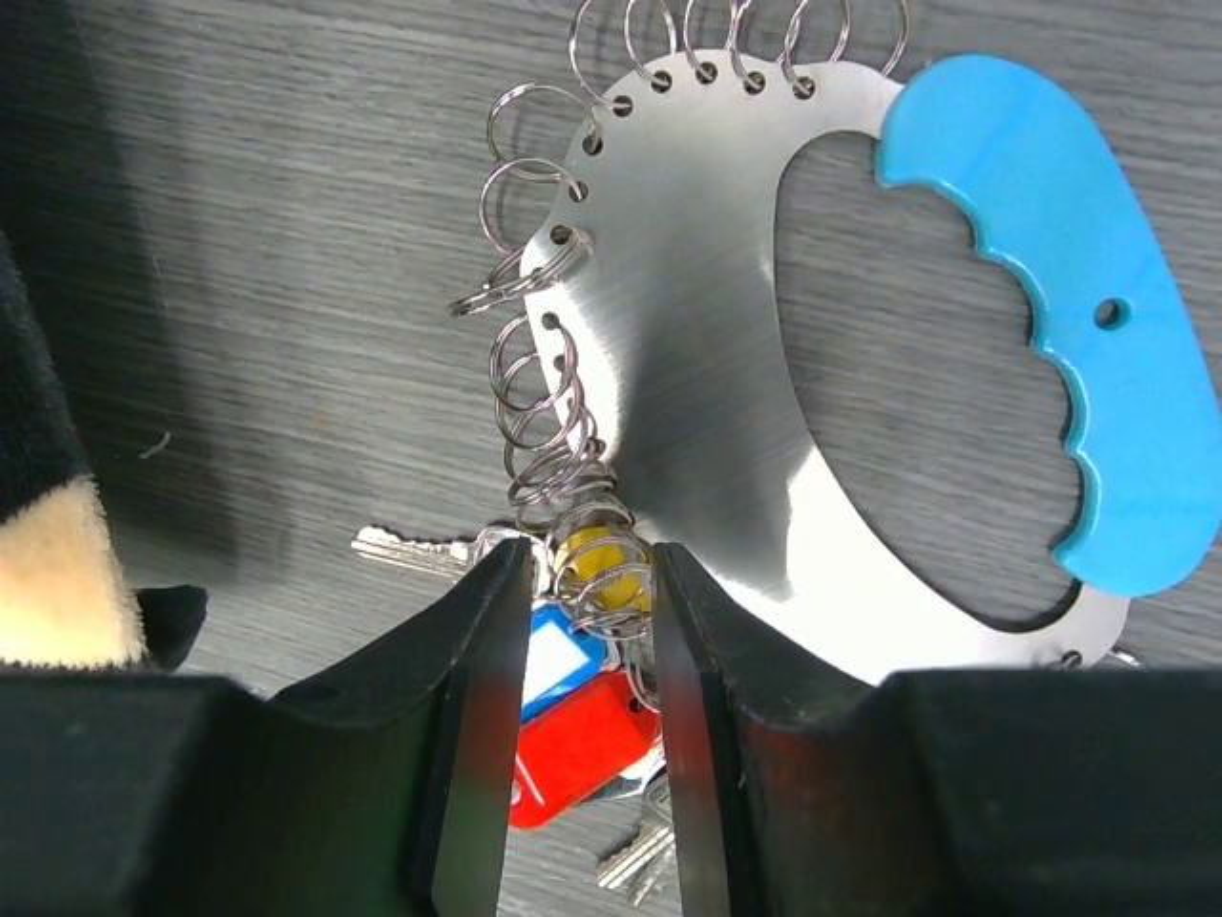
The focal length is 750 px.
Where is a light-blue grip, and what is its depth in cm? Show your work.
Location: (986, 132)
Opposite edges: (948, 60), (1188, 574)
Span in pixels = √((1188 - 948)² + (574 - 60)²) = 567 px
True span ≈ 11.6 cm
Distance from the camera = focal length · true span / span in pixels = 750 · 11.6 / 567 = 15.3 cm
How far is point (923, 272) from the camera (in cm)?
15.5
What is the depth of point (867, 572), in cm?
17.1
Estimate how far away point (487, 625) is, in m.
0.10
